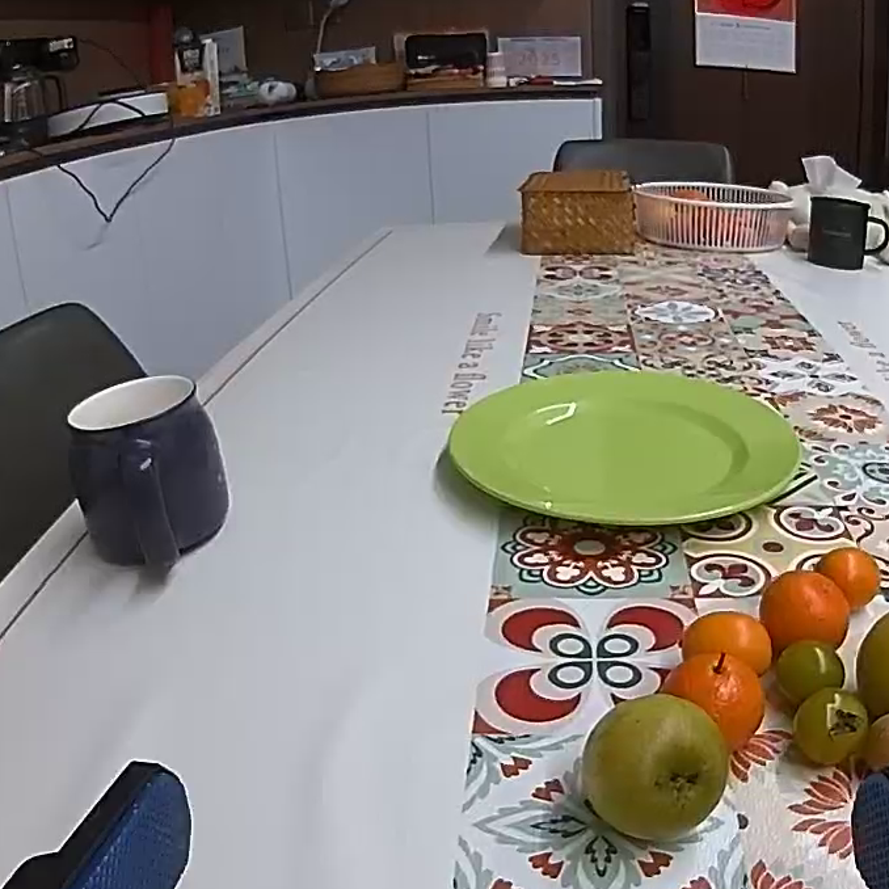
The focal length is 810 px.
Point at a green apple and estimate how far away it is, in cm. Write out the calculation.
Pixel: (657, 753)
Edges: (602, 820), (707, 715)
Size in pixels = sqrt((707 - 602)**2 + (820 - 715)**2) = 148 px
Actual size ~ 4.8 cm
Distance from the camera = focal length * actual size / size in pixels = 810 * 4.8 / 148 = 26.3 cm
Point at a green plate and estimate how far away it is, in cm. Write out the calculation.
Pixel: (584, 446)
Edges: (449, 448), (799, 448)
Size in pixels = 799 - 449 = 350 px
Actual size ~ 21.6 cm
Distance from the camera = focal length * actual size / size in pixels = 810 * 21.6 / 350 = 50.0 cm
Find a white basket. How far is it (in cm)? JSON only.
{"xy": [678, 215], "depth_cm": 108.2}
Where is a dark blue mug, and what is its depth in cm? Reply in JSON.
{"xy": [147, 470], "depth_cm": 37.6}
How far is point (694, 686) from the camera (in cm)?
28.5
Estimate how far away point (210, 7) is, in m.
1.96
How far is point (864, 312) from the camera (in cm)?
82.7
